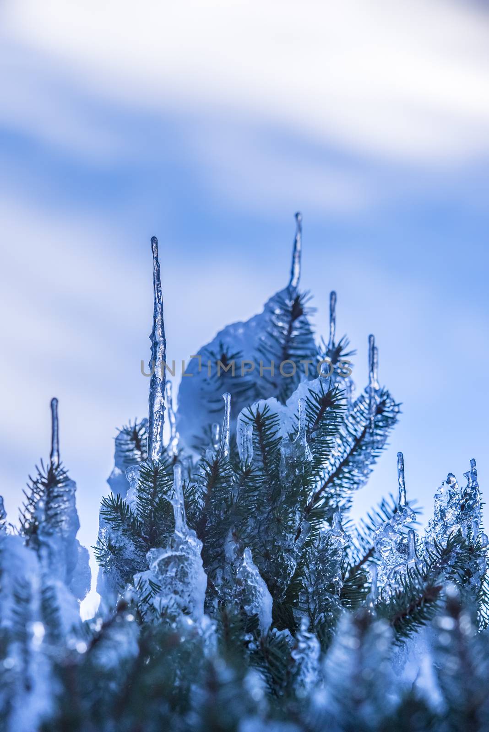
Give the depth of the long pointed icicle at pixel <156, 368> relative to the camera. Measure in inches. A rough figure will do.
22 in

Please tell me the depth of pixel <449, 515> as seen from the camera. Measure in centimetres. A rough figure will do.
56 cm

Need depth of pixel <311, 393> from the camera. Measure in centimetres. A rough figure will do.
58 cm

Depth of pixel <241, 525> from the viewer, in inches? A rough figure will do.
21 in

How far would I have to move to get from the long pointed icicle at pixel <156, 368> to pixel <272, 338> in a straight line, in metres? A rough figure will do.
0.16 m

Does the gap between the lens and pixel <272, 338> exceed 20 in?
Yep

